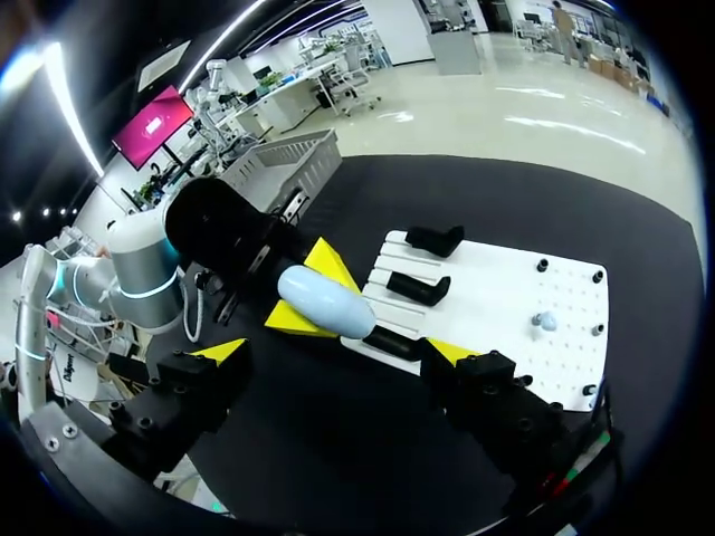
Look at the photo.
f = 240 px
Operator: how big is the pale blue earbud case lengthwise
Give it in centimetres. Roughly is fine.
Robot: approximately 5 centimetres
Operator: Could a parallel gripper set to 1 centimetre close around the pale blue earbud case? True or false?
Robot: false
